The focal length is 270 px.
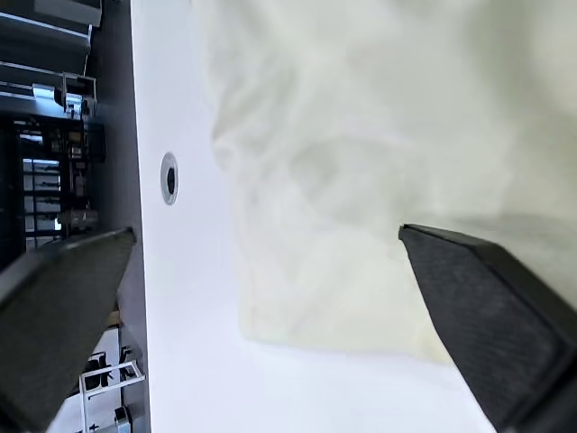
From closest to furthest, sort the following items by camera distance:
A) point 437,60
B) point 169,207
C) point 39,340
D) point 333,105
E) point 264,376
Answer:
point 39,340, point 437,60, point 333,105, point 264,376, point 169,207

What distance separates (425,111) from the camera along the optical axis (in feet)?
0.33

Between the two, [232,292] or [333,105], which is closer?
[333,105]

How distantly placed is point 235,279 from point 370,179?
0.16 metres

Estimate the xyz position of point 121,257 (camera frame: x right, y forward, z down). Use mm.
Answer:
(-53, 87, 10)

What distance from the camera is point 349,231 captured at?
130 mm

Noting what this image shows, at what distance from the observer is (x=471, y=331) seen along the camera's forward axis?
6.6cm

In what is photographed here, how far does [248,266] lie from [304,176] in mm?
94

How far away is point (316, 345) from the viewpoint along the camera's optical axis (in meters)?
0.15

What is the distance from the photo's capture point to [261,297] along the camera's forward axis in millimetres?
198

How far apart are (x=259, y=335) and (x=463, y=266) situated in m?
0.17

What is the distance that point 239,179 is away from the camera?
22.0 centimetres

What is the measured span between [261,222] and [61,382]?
0.14 m

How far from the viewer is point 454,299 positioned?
70mm

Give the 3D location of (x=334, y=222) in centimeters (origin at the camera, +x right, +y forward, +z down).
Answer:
(2.4, 13.7, -0.3)

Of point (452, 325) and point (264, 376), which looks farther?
point (264, 376)

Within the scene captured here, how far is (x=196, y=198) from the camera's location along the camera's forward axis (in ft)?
1.02

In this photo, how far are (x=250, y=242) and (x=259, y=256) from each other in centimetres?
1.7

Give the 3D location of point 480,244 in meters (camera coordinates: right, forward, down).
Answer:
(0.044, 0.063, 0.004)

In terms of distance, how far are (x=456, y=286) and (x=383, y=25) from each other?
10.7cm

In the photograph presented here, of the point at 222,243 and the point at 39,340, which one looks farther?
the point at 222,243

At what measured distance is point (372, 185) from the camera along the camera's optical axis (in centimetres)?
11.9

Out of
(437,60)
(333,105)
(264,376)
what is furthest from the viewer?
(264,376)
